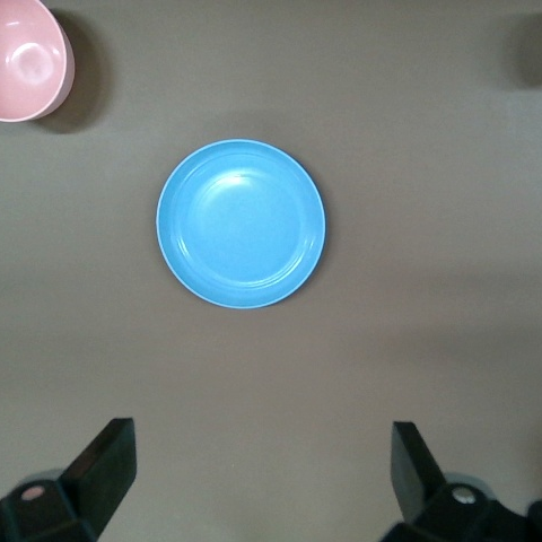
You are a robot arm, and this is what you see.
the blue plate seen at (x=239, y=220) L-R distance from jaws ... left: 54 millimeters
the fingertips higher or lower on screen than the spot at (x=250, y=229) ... lower
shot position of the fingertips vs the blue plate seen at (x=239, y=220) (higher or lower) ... lower
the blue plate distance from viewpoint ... 527 millimeters
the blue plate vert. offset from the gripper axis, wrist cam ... up: 80 millimeters
